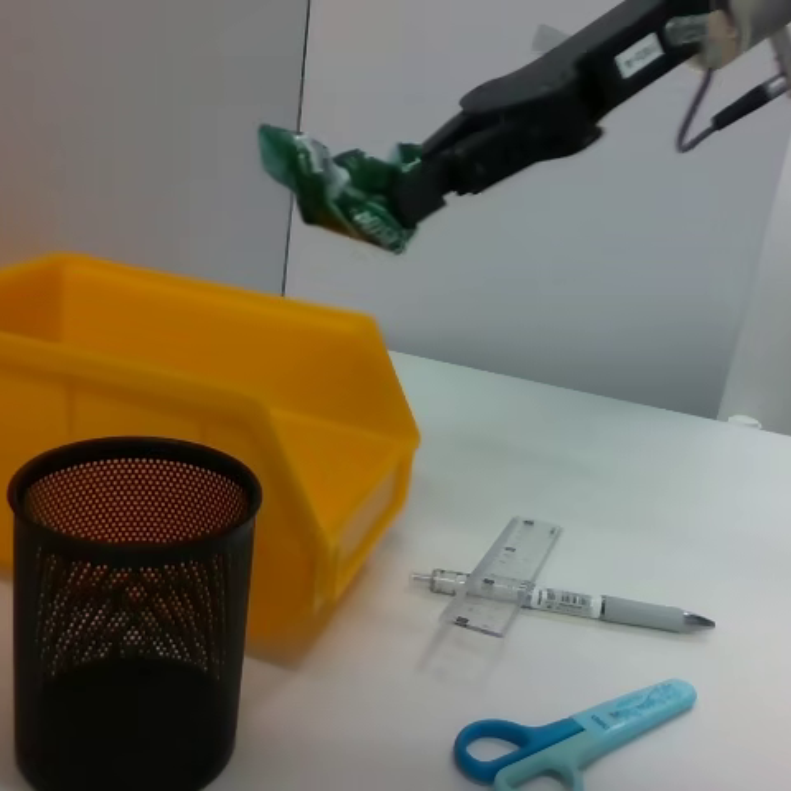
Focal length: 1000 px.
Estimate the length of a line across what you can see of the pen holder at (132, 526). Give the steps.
Actual span ~ 7.4 cm
Edge pixels: (15, 614), (244, 614)
Span in the image = 244 - 15 = 229 px
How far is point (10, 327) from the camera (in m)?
0.514
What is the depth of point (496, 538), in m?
0.567
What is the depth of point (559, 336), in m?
0.879
